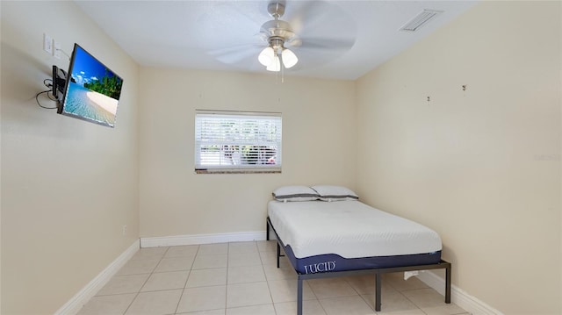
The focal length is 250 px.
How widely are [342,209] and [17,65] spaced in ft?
9.85

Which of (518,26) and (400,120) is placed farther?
(400,120)

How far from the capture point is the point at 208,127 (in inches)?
145

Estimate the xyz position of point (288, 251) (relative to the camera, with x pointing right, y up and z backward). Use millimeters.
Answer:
(67, -840, -2252)

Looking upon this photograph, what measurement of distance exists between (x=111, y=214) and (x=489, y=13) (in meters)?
3.84

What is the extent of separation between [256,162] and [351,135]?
1.58 m

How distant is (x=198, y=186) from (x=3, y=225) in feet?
7.40

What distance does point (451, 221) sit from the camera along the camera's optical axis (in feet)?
7.28

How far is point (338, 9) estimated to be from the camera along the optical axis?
6.86 ft

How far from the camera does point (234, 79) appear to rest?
12.1ft

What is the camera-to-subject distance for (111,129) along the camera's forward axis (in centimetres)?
266

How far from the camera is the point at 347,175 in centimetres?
403

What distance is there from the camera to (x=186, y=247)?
346cm

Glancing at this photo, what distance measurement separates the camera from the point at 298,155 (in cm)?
388

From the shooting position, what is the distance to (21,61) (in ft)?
5.01

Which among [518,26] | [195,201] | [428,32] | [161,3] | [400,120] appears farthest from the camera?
[195,201]

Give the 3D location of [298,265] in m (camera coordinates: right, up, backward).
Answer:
(0.13, -0.83, -1.95)

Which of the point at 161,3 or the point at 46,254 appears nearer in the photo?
the point at 46,254

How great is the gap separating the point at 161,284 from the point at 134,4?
8.30 feet

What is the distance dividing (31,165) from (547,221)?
10.6ft

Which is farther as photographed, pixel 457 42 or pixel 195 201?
pixel 195 201

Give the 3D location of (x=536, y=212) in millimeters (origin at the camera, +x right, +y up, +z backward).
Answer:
(1629, -353, -1608)

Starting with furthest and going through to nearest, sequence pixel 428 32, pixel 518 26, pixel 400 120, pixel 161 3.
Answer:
pixel 400 120, pixel 428 32, pixel 161 3, pixel 518 26
